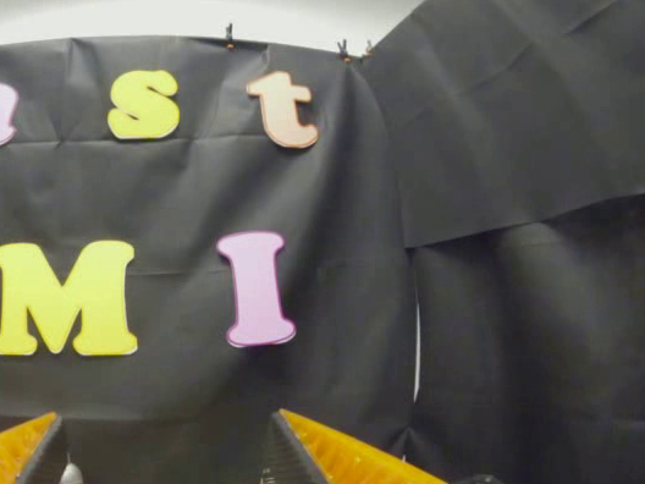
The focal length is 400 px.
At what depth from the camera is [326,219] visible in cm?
107.3

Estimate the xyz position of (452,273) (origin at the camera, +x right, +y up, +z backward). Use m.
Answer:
(0.340, -0.080, -0.966)

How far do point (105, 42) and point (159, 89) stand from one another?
11.77 inches

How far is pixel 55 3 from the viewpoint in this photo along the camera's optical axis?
1079 millimetres

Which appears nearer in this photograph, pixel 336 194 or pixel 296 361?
pixel 296 361

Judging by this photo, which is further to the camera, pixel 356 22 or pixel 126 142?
pixel 356 22

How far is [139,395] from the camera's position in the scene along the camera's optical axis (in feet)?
2.576

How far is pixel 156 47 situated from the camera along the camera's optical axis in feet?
3.439

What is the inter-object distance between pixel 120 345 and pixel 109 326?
57 mm

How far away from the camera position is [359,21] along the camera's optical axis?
1650 mm

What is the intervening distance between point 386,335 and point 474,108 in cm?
68.6

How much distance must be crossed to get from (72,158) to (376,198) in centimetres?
84.8

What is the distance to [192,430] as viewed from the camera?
81.2cm

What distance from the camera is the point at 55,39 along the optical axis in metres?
0.905

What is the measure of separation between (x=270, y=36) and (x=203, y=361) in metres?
1.259

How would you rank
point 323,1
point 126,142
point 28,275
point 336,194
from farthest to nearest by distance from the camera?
point 323,1, point 336,194, point 126,142, point 28,275

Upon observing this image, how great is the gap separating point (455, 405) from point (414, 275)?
0.412 metres

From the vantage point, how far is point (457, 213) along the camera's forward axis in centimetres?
94.5

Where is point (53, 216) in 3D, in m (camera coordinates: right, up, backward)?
(-0.648, 0.081, -0.801)

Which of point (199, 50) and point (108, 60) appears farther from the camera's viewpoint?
point (199, 50)

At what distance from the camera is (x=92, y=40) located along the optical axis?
96.4cm

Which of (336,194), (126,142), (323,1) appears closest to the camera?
(126,142)

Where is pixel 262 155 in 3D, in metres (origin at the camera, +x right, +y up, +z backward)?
(-0.155, 0.269, -1.064)
